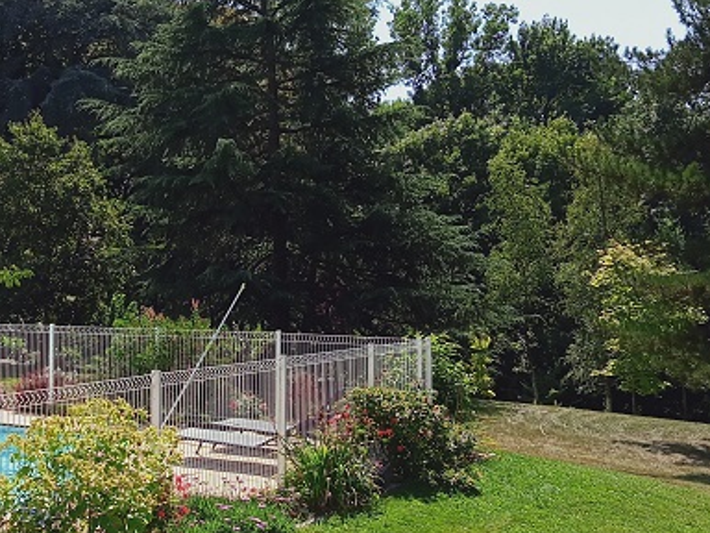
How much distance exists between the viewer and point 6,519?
630cm

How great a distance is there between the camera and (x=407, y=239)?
20.9 metres

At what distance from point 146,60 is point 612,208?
499 inches

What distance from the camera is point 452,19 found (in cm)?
4171

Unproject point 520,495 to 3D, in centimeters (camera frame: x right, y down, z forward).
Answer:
(165, 232, 1023)

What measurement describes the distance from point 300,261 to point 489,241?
9193mm

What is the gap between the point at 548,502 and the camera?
999 cm

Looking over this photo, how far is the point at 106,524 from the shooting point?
636 centimetres

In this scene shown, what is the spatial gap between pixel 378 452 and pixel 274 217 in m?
11.3

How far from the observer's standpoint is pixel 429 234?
21.1 m

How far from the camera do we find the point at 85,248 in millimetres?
20995

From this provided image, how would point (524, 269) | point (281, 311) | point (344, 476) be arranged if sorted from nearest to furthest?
point (344, 476), point (281, 311), point (524, 269)

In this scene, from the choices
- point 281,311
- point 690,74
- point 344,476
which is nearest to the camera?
point 344,476

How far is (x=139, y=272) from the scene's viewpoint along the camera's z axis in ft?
69.7

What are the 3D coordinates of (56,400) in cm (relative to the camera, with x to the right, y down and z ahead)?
(-267, 120, 846)

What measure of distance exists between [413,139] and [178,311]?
745cm

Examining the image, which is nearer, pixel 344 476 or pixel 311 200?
pixel 344 476

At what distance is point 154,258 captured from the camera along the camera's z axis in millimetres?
21195

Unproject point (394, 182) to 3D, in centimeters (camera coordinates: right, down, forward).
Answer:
(81, -181, 2128)

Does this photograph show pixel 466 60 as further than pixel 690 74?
Yes

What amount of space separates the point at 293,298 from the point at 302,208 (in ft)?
6.44

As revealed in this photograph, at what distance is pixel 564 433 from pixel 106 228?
10611mm

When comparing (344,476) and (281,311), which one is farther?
(281,311)
